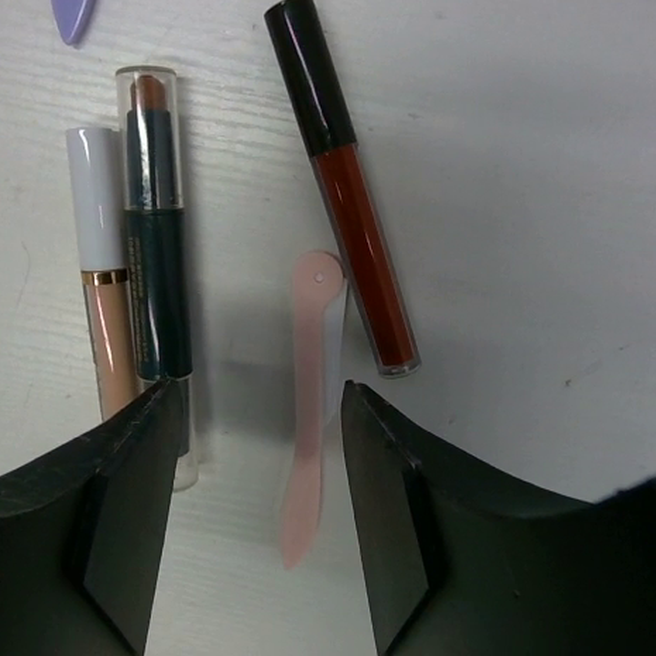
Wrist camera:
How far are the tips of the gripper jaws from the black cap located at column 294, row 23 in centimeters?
9
